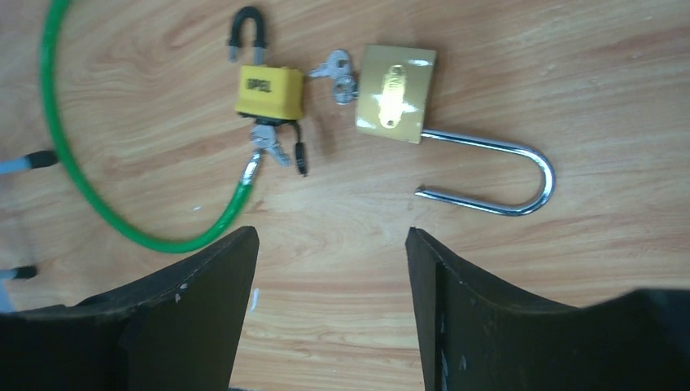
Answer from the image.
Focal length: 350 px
**Question:** More than 300 mm between the camera and the surface at (532,59)? Yes or no?
**Answer:** no

**Question:** How much more remote from the camera is the surface at (269,61) than the surface at (618,103), in millimeters?
**Answer:** around 80 mm

**Question:** Straight-line distance, the surface at (269,61) to the surface at (310,191), in millimeters?
**Answer:** around 104 mm

**Question:** What's the z-distance of the surface at (318,297) from the camera, in millimeters?
**Answer:** around 306 mm

**Question:** Tell me the distance between the surface at (618,103) and the surface at (318,297). Answer in millimeters.
**Answer:** around 250 mm

**Question:** Which is further off, the surface at (310,191) or the surface at (237,282)?
**Answer:** the surface at (310,191)

